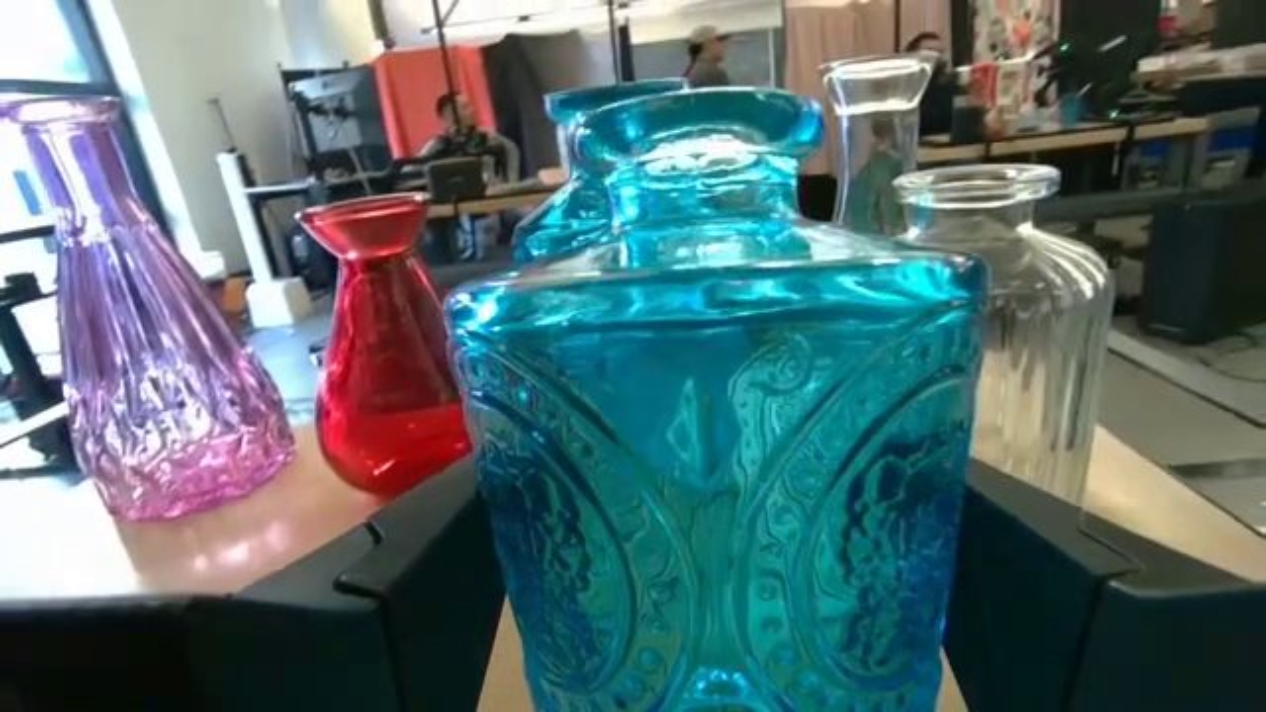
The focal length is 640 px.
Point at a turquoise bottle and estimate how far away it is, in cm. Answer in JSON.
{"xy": [719, 366], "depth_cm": 5.9}
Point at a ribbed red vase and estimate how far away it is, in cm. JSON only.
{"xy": [388, 406], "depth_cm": 21.6}
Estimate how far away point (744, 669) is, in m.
0.066
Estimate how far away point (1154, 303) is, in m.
2.861
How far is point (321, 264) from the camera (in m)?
4.752
